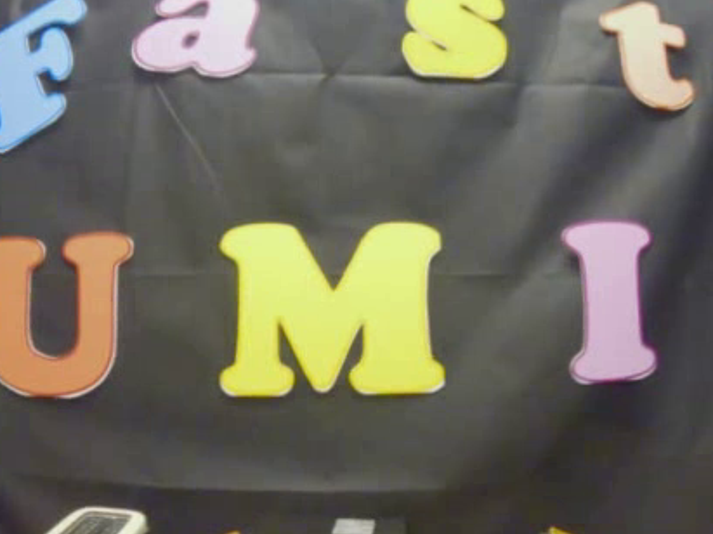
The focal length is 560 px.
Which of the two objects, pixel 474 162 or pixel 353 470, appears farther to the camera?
pixel 474 162

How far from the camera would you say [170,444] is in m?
0.80

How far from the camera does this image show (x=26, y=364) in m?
0.80

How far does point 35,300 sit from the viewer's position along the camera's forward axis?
0.82 metres

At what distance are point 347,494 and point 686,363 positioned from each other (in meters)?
0.61

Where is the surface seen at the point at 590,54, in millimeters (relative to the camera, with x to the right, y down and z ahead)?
(422, -470, 910)

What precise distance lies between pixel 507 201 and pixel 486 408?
37.4 centimetres

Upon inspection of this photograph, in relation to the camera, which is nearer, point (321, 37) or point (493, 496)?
point (493, 496)

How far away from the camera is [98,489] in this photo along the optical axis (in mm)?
765

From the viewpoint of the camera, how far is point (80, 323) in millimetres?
818

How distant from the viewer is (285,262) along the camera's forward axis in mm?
860

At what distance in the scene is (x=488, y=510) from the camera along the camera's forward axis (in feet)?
2.53

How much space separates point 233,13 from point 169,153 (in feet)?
1.05

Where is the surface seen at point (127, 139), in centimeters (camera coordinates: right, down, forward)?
(-38.5, -25.2, 86.2)

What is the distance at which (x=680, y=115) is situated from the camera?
887 mm

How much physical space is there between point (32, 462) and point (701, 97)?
1.43 m

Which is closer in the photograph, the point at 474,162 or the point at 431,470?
the point at 431,470

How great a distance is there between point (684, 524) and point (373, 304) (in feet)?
2.32

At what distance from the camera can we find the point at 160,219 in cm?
85.5

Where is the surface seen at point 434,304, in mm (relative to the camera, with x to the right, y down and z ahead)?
(119, 65, 849)

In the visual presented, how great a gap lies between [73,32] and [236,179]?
0.52m
